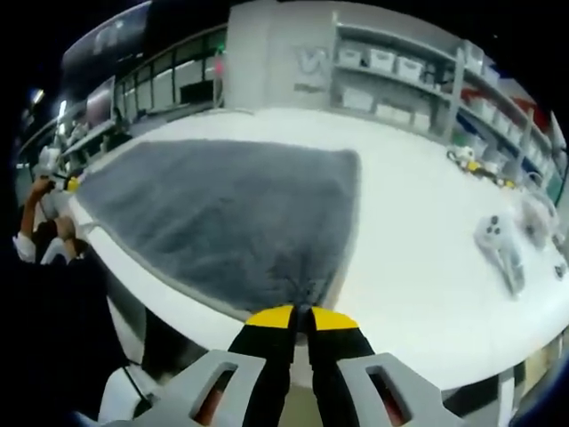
(1) Which has the lower depth value, the surface at (189, 85) or the surface at (359, 332)?
Solution: the surface at (359, 332)
(2) Between the surface at (255, 92) and the surface at (399, 309), which is further from where the shot was taken?
Solution: the surface at (255, 92)
(3) Give the depth of the surface at (438, 322) relative to the camera. In millimeters, please.
Solution: ~107 mm
(4) What's the distance to the surface at (358, 316) from the camera position? In millimeters, please.
Solution: ~119 mm
